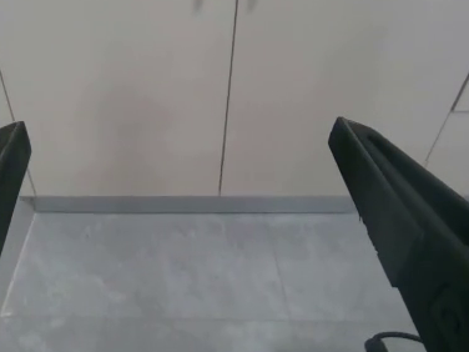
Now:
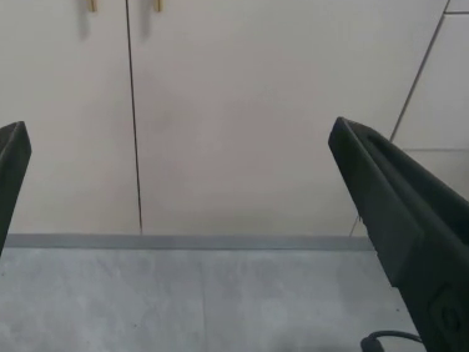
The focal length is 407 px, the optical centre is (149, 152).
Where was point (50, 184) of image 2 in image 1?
[144, 146]
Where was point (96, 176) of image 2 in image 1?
[188, 138]
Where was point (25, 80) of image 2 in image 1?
[140, 47]
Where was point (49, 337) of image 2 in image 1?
[139, 288]
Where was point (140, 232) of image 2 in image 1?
[220, 194]
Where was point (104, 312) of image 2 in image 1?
[186, 267]
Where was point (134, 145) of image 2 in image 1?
[226, 108]
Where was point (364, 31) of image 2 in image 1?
[442, 2]
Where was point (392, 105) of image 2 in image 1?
[459, 70]
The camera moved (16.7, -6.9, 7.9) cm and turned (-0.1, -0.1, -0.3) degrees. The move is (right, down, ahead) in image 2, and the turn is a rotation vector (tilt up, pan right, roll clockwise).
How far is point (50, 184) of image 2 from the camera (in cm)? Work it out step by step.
Same point in image 1: (144, 146)
Lens distortion: small
With the camera's turn undone = (144, 146) rotated by (0.1, 0.1, 0.3) degrees = (145, 145)
Parallax in x = 145 - 50 = 95 px
Pixels from centre = 145 - 149 = -4 px
Depth = (focal length × move right - pixels from centre × move ahead) / parallax = (407 × 16.7 - (-4) × 7.9) / 95 = (6796.9 - (-31.6)) / 95 = 6828.5 / 95 = 71.9 cm
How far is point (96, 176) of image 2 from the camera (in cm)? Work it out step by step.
Same point in image 1: (188, 138)
Lens distortion: small
With the camera's turn undone = (188, 138) rotated by (0.1, 0.1, 0.3) degrees = (189, 137)
Parallax in x = 189 - 96 = 93 px
Pixels from centre = 189 - 149 = 40 px
Depth = (focal length × move right - pixels from centre × move ahead) / parallax = (407 × 16.7 - 40 × 7.9) / 93 = (6796.9 - 316) / 93 = 6480.9 / 93 = 69.7 cm
